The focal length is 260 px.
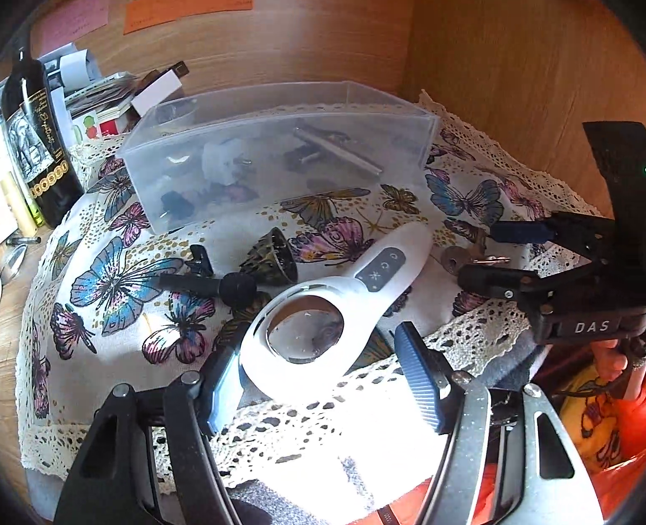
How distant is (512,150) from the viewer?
0.923 ft

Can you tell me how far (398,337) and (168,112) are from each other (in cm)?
31.5

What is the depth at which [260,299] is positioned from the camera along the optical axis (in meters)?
0.14

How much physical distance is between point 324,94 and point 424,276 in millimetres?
273

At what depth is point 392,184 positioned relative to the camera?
0.23 metres

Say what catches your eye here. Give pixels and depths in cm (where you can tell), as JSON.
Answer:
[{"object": "butterfly cloth", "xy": [118, 284], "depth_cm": 13.3}, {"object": "bronze perforated cone", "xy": [271, 258], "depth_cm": 12.8}, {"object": "little black clip microphone", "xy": [218, 284], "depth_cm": 12.9}, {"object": "dark bottle", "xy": [34, 137]}, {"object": "clear plastic bin", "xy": [281, 154]}]

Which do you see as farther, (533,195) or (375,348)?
(533,195)

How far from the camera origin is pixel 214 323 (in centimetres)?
12.6

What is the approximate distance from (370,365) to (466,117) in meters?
0.43

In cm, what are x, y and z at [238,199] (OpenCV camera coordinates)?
(-6.3, -4.7, 18.1)

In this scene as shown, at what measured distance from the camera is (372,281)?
128mm

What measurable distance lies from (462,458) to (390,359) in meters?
0.08

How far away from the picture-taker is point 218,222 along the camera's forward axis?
17.7cm

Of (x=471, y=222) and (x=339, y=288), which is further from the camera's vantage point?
(x=471, y=222)

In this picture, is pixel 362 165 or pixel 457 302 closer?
pixel 457 302

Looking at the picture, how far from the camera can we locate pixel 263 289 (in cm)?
14.0

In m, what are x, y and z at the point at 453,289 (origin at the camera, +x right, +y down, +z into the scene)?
(0.083, 0.018, 0.149)

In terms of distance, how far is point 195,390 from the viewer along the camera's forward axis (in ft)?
0.21
